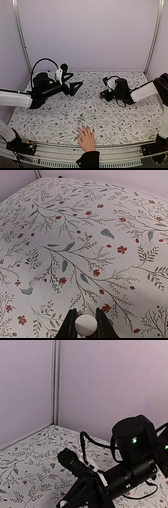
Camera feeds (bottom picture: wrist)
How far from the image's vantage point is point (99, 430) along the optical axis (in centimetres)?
82.9

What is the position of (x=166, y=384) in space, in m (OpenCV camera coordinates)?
(0.321, -0.148, 0.636)

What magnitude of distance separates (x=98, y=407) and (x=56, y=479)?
408mm

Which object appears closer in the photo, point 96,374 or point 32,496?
point 32,496

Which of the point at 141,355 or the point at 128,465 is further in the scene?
the point at 141,355

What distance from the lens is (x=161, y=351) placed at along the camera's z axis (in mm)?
607

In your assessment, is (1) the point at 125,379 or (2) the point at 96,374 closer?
(1) the point at 125,379

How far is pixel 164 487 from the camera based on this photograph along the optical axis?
50.6 centimetres

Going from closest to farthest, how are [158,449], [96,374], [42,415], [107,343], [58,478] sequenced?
[158,449]
[58,478]
[107,343]
[96,374]
[42,415]

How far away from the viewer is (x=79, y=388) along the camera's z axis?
815mm

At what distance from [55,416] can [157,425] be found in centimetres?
49.5

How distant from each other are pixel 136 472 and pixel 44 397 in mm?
618

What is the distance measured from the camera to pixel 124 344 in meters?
0.663

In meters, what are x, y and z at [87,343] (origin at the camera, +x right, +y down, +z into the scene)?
(0.026, -0.345, 0.729)

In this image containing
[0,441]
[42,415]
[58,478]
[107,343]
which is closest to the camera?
[58,478]

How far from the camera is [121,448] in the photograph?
0.298 m

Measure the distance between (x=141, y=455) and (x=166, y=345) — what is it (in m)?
0.501

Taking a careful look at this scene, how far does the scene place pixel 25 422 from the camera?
0.735 metres

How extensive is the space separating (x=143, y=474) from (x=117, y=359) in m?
0.522

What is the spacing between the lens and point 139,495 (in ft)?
1.530

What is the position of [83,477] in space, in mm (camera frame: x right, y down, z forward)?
(1, 90, 299)

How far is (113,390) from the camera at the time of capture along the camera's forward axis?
29.22 inches

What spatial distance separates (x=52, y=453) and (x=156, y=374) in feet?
1.616
